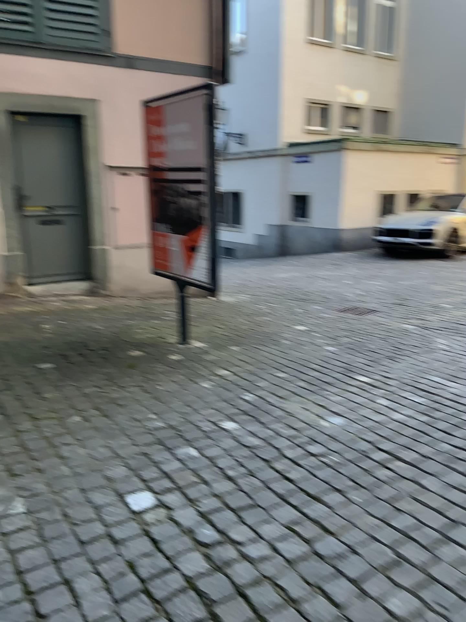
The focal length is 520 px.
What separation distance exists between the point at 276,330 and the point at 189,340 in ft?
2.97

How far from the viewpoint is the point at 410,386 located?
336 centimetres

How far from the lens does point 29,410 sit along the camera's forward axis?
9.04ft

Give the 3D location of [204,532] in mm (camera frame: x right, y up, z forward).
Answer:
(-100, -809, 1830)

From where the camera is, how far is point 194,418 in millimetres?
2744

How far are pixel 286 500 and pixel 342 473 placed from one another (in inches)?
13.6

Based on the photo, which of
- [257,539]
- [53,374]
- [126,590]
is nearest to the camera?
[126,590]

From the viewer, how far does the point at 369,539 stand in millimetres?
1815

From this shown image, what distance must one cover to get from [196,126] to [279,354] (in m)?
1.93

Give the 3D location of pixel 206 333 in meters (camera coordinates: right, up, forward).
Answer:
(-0.22, -0.25, 4.50)

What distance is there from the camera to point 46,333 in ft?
13.9

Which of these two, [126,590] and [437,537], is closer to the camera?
[126,590]

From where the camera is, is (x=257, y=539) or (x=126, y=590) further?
(x=257, y=539)

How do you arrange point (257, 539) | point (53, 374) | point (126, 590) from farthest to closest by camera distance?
point (53, 374) > point (257, 539) > point (126, 590)

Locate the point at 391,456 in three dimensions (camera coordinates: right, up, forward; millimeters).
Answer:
(746, -716, 2418)

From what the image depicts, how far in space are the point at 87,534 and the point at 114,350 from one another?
2.13 meters

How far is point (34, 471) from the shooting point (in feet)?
7.11

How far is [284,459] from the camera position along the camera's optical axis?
2.36 metres

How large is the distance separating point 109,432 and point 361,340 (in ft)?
8.55

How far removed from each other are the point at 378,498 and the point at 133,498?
978 millimetres

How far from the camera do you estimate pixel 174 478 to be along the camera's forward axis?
7.08 feet

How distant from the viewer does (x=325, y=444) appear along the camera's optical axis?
99.2 inches
